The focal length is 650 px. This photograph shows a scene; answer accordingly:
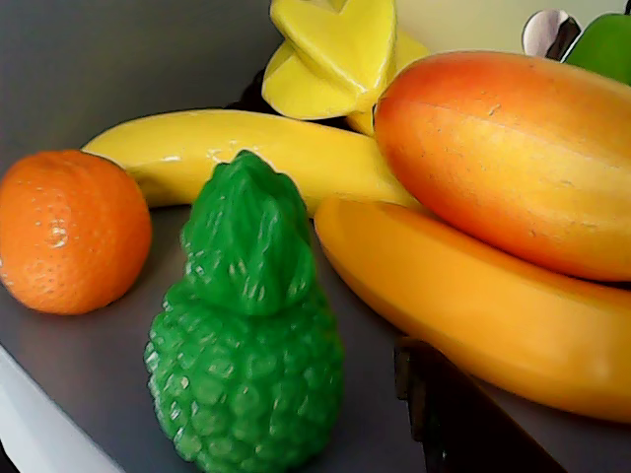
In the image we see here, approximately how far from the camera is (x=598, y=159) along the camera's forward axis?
14.9 cm

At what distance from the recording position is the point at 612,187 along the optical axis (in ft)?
0.49

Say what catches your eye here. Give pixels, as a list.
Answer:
- mango [513,148]
- yellow banana [227,148]
- green pineapple [246,335]
- orange-yellow banana [473,305]
- green pear [606,44]
- yellow star fruit [335,49]

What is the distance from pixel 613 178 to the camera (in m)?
0.15
